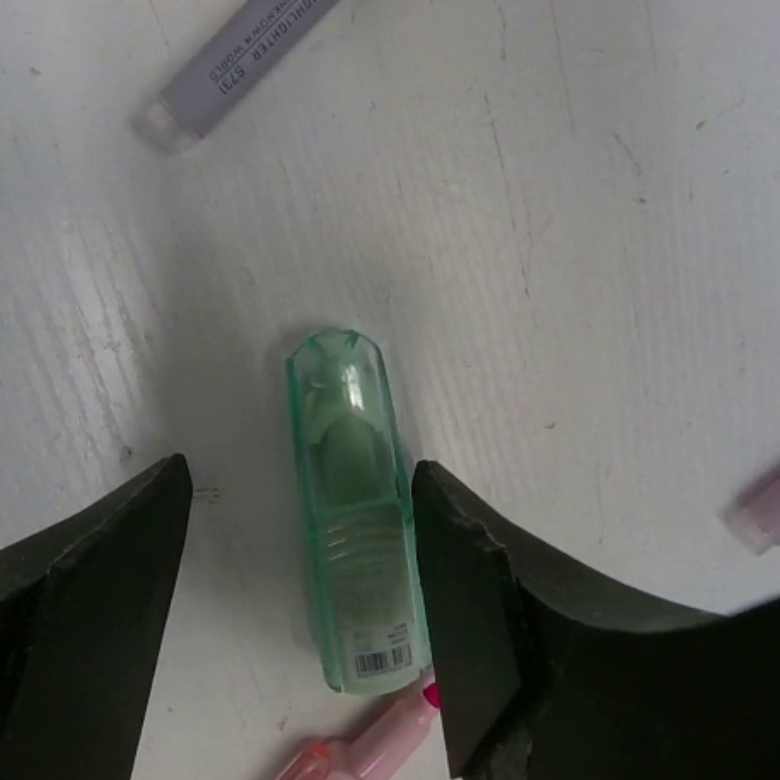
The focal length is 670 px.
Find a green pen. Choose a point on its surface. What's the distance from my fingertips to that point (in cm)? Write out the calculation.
Where the fingertips would meet: at (299, 473), depth ≈ 14.9 cm
Green pen: at (352, 473), depth ≈ 13.9 cm
Ahead = object depth - fingertip depth = 13.9 - 14.9 = -1.0 cm
Right of the fingertips ≈ 1.1 cm
Down from the fingertips ≈ -0.1 cm
Straight-line distance = sqrt(ahead^2 + right^2 + down^2) = sqrt((-1.0)^2 + 1.1^2 + (-0.1)^2) = 1.5 cm
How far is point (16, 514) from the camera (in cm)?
15.1
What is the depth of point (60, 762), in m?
0.08
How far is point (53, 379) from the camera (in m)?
0.14
